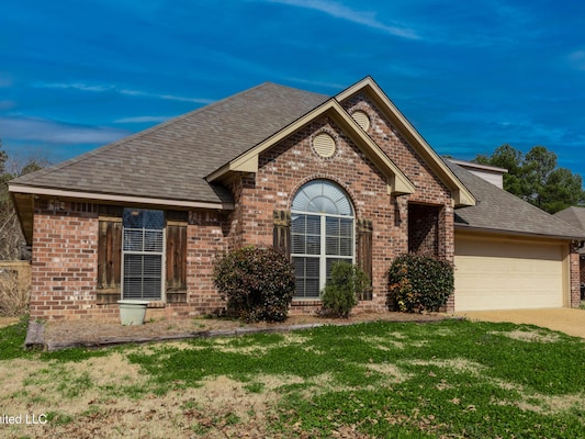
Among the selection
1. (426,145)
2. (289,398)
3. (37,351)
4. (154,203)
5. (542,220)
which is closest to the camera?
(289,398)

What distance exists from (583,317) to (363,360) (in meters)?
10.3

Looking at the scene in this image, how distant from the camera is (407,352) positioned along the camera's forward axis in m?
8.59

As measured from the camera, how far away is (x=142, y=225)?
463 inches

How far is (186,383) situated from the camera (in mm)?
6638

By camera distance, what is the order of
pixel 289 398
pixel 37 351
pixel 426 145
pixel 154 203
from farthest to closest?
pixel 426 145, pixel 154 203, pixel 37 351, pixel 289 398

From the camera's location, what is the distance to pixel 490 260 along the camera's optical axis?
56.3ft

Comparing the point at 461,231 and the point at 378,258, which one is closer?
the point at 378,258

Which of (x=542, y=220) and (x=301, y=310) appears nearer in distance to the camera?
(x=301, y=310)

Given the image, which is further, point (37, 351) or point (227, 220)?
point (227, 220)

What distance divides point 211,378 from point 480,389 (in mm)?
3418

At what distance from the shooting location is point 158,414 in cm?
558

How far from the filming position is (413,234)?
16066 millimetres

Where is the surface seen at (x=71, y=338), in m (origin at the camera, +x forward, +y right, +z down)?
(8.63, -3.58, 1.93)

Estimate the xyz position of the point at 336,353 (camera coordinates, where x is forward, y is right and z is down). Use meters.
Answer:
(8.35, 0.70, 2.14)

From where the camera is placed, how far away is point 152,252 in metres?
11.8

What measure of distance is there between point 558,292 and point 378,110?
1008 centimetres

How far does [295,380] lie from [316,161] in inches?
272

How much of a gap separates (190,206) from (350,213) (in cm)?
396

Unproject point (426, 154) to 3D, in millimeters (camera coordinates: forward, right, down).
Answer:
(14533, 3739, -1824)

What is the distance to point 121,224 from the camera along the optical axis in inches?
453

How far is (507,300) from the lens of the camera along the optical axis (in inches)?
687

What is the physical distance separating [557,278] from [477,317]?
6458 millimetres
